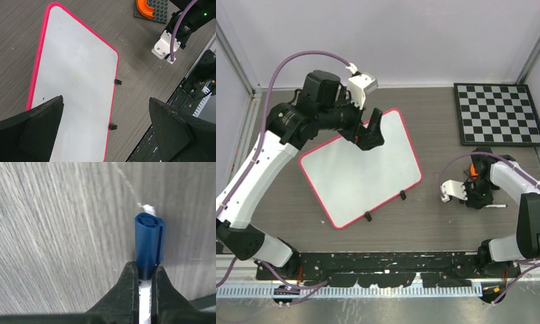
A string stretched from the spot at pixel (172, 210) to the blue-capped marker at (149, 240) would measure 0.8 inches.
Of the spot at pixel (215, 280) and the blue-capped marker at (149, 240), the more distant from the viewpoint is the spot at pixel (215, 280).
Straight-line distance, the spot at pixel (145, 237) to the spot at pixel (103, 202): 1.1 inches.
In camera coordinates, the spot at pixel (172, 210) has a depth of 4.8 inches.
